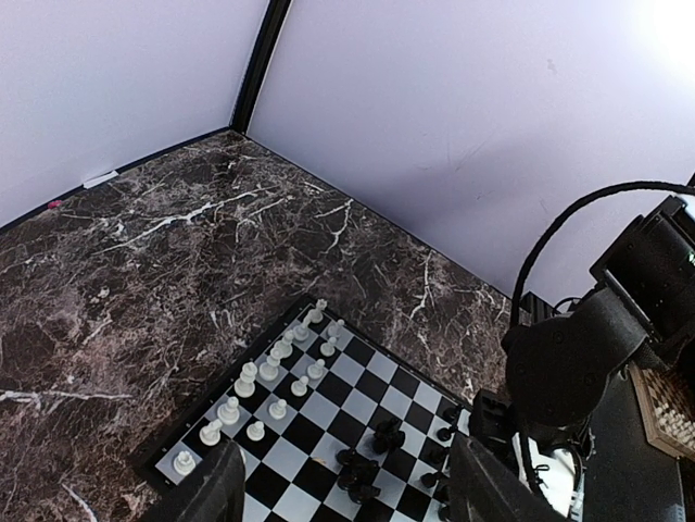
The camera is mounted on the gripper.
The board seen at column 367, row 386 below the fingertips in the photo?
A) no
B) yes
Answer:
A
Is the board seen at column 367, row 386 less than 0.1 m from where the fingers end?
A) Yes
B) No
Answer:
B
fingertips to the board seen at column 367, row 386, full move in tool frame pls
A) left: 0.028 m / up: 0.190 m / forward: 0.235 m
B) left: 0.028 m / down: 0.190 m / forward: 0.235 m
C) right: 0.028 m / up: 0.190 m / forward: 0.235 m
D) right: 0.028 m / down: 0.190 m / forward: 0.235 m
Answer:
D
